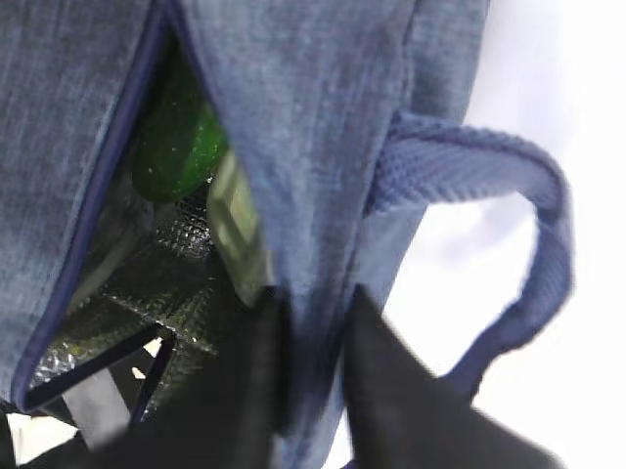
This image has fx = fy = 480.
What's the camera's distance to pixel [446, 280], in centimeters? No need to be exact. Approx. 25 centimetres
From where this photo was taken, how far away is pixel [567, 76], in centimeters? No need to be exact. Approx. 21 centimetres
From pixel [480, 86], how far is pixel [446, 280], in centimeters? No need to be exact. Approx. 10 centimetres
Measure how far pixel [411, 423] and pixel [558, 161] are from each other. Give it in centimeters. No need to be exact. Approx. 18 centimetres
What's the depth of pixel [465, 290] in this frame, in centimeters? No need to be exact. Approx. 24 centimetres
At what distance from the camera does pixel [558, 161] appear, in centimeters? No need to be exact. Approx. 21 centimetres
